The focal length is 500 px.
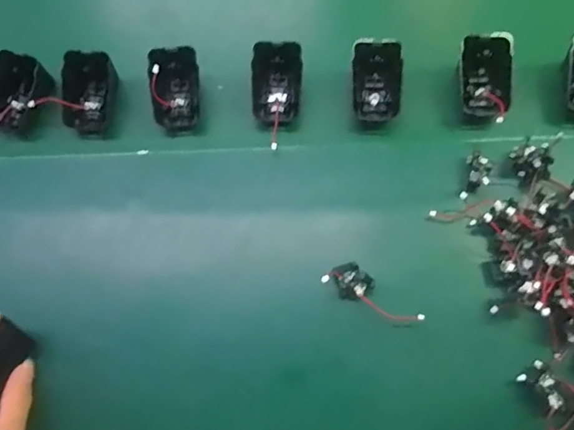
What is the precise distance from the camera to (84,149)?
458 mm

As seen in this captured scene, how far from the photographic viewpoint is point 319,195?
17.75 inches

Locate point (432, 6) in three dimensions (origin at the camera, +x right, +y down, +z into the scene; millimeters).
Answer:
(237, -339, 817)

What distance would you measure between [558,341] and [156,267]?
332 millimetres

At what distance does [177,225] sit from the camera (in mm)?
454

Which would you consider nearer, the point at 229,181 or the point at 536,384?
the point at 536,384

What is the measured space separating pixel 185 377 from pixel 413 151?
0.281 m

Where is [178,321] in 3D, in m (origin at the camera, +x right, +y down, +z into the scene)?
(-0.094, 0.093, 0.436)

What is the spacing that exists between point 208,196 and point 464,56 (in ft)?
0.840

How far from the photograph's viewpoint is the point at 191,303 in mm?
439

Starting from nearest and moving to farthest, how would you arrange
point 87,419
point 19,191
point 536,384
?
1. point 536,384
2. point 87,419
3. point 19,191

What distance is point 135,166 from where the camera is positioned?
17.94 inches

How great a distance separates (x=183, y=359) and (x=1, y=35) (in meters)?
0.551

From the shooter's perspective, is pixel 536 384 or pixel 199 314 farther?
pixel 199 314

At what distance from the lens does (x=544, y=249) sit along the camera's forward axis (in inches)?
14.57

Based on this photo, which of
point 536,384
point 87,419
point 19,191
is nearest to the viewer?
point 536,384

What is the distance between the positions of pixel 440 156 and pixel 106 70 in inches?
12.28

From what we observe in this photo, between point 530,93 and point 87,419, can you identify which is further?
point 530,93

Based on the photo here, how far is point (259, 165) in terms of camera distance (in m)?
0.455

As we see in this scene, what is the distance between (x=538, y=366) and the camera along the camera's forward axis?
36.6 centimetres

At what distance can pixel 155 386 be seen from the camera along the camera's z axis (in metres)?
0.425

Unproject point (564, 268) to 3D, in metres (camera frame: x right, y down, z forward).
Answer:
(0.200, 0.038, 0.363)

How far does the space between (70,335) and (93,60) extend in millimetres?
244
